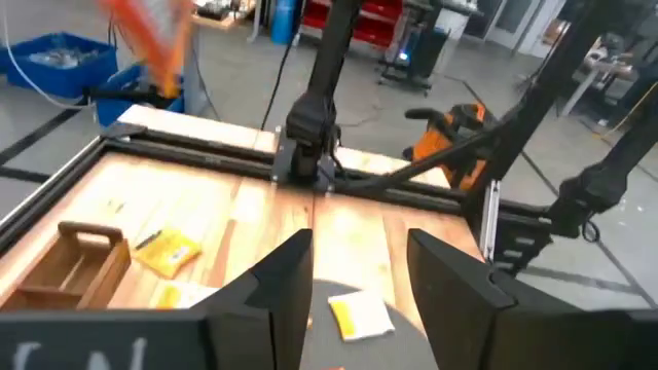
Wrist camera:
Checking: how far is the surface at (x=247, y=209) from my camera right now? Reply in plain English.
It's roughly 22.9 inches from the lens.

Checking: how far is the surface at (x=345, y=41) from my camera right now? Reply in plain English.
It's roughly 20.5 inches from the lens.

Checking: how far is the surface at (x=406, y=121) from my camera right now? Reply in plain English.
It's roughly 125.1 inches from the lens.

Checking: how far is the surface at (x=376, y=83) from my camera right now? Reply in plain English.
It's roughly 150.9 inches from the lens.

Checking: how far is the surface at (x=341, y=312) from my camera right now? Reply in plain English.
It's roughly 18.0 inches from the lens.

